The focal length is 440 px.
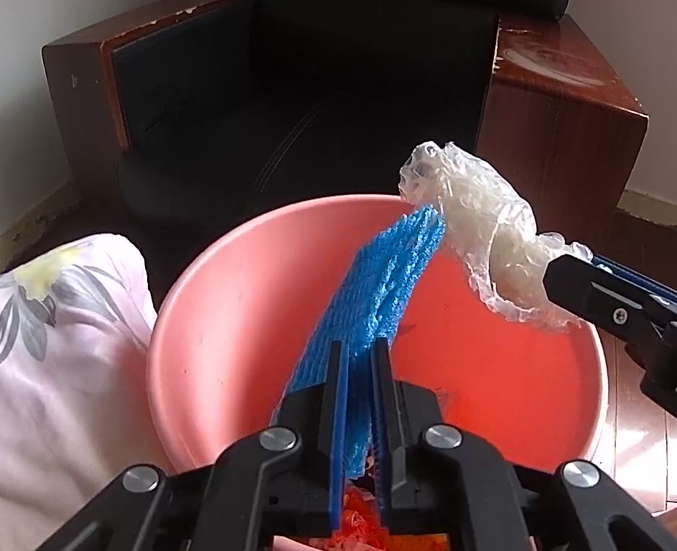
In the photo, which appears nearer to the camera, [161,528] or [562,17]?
[161,528]

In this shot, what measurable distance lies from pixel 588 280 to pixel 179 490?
0.440ft

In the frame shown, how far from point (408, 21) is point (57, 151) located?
3.245 ft

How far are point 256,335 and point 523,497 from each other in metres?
0.249

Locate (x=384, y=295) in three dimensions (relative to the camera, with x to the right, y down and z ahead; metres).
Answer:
(0.014, 0.006, 0.136)

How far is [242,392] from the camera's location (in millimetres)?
306

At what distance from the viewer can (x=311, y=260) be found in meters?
0.299

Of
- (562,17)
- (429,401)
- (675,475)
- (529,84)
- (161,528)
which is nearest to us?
(161,528)

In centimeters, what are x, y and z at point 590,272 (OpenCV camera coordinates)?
(8.5, 0.0, 13.3)

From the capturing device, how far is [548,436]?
7.93 inches

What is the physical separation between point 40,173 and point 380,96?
0.935 m

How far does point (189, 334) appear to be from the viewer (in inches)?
9.00

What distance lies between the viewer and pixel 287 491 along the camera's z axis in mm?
74

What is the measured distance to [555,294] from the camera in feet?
0.477

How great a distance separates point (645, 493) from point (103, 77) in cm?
113.9

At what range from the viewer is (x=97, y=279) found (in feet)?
0.873

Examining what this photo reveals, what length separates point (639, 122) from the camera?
1.166 feet

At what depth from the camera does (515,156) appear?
1.434 ft

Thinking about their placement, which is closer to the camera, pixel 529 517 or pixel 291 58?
pixel 529 517

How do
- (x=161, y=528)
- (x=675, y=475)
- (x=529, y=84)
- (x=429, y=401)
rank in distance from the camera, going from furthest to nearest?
1. (x=675, y=475)
2. (x=529, y=84)
3. (x=429, y=401)
4. (x=161, y=528)

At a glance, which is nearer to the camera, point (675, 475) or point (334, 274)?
point (334, 274)

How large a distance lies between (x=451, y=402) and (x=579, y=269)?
23.1cm

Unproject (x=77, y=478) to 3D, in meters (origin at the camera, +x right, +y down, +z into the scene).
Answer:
(-0.127, 0.100, 0.171)
